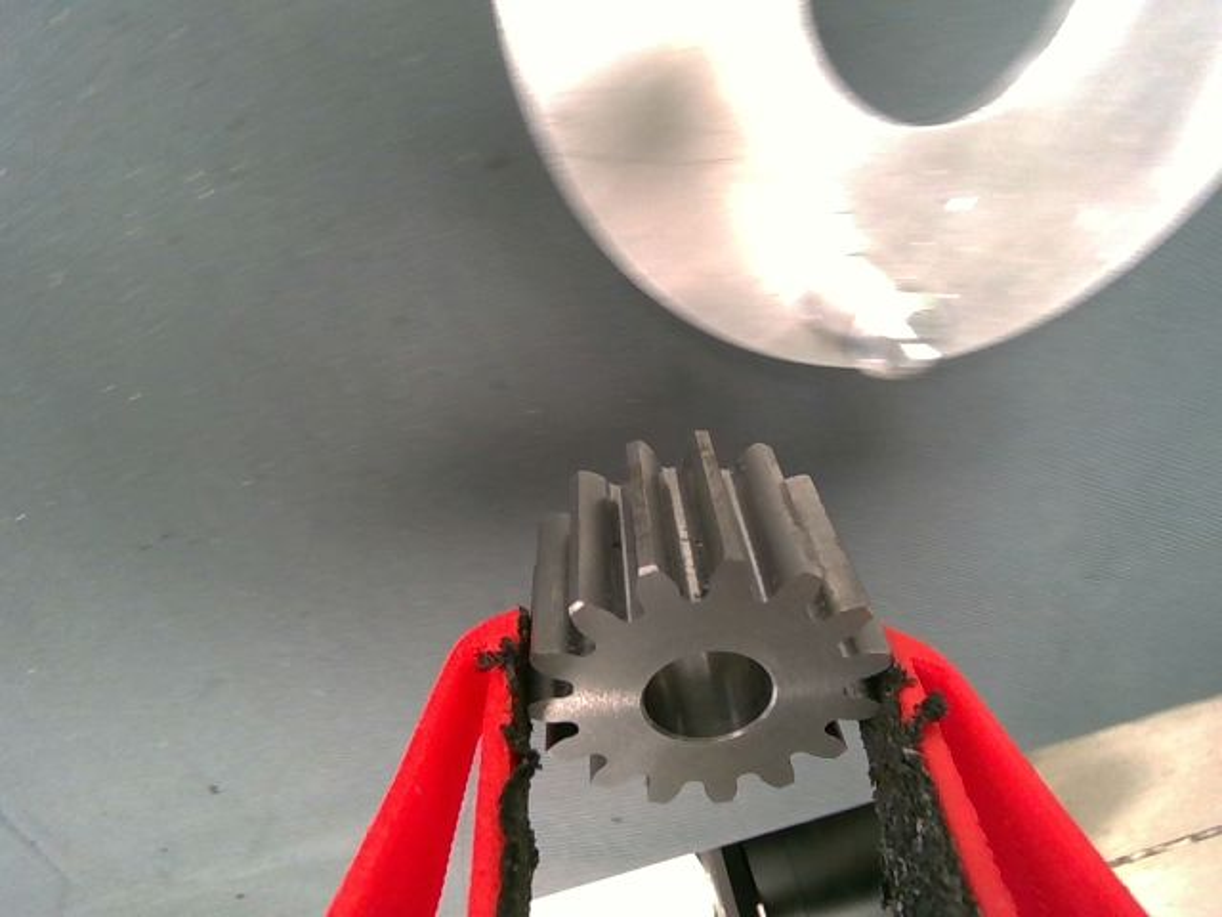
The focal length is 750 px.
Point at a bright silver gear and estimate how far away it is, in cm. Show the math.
Position in the image: (707, 640)
Opposite edges: (535, 696), (840, 552)
Size in pixels = √((840 − 535)² + (696 − 552)²) = 337 px
Real size ≈ 3.9 cm
Depth = focal length × real size / size in pixels = 750 × 3.9 / 337 = 8.7 cm
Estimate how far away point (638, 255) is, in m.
0.125
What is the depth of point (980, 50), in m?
0.123
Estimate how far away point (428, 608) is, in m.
0.164
